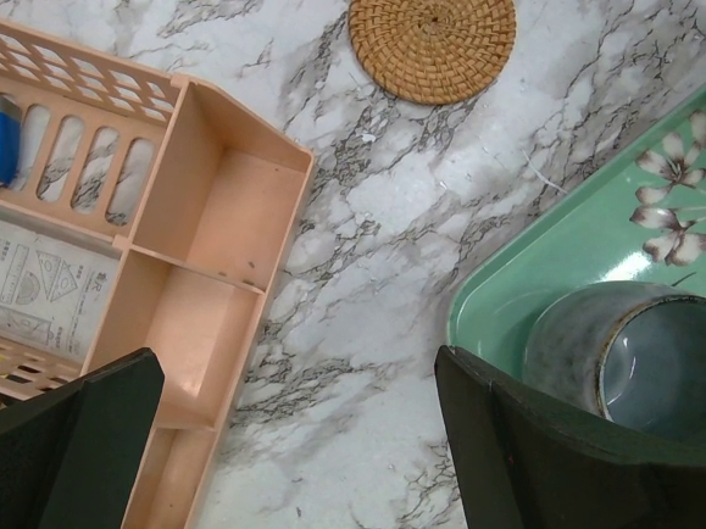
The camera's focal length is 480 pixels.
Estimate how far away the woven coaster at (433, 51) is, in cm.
30.9
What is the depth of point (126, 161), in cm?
30.7
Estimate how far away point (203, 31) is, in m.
0.311
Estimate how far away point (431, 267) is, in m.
0.304
